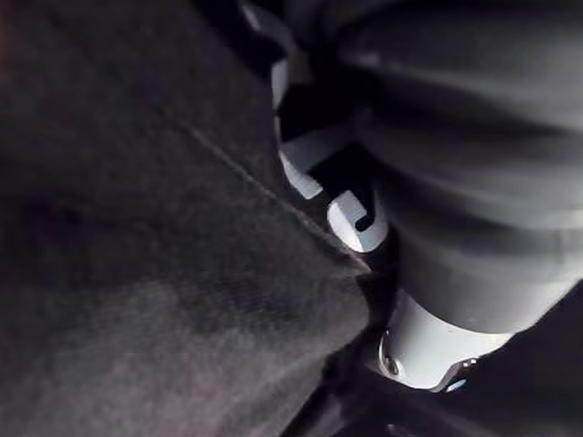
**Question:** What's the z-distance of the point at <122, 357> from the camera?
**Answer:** 5 centimetres

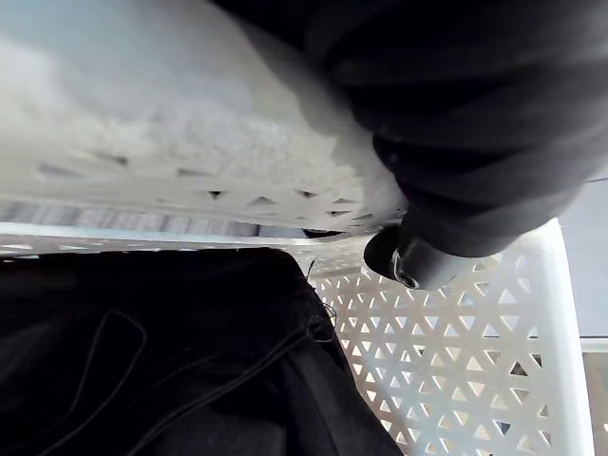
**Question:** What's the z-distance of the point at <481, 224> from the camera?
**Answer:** 7 centimetres

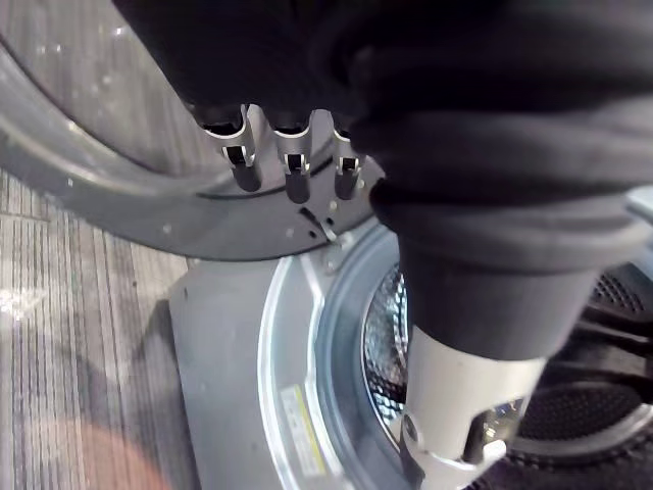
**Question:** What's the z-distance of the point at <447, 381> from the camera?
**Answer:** 10 centimetres

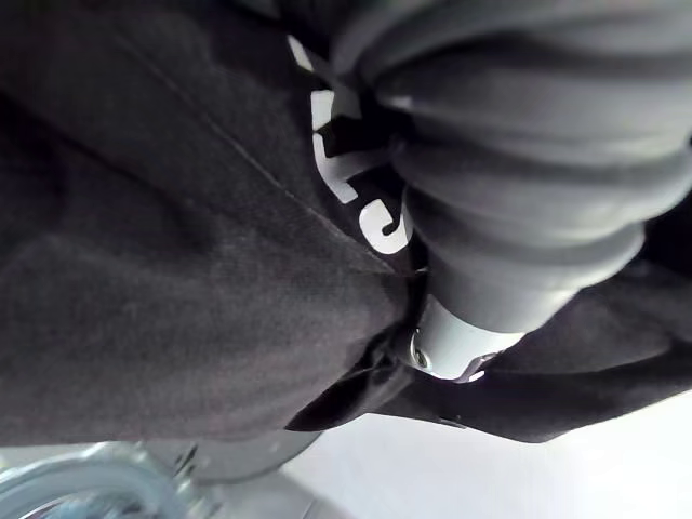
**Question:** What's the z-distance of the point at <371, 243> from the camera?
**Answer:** 7 centimetres

